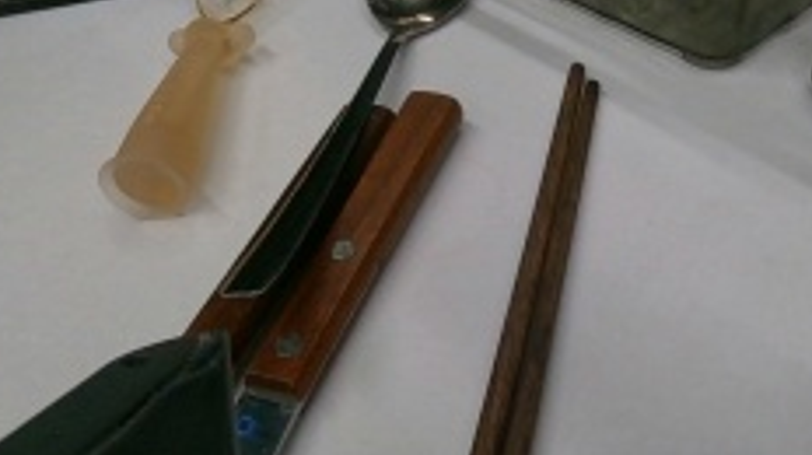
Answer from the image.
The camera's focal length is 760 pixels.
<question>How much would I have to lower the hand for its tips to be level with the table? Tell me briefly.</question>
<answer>I'd estimate 4.1 cm.</answer>
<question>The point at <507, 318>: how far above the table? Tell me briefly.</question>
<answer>It's 0.0 cm up.</answer>
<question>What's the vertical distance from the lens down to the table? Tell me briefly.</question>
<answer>The camera is at 13.2 cm.</answer>
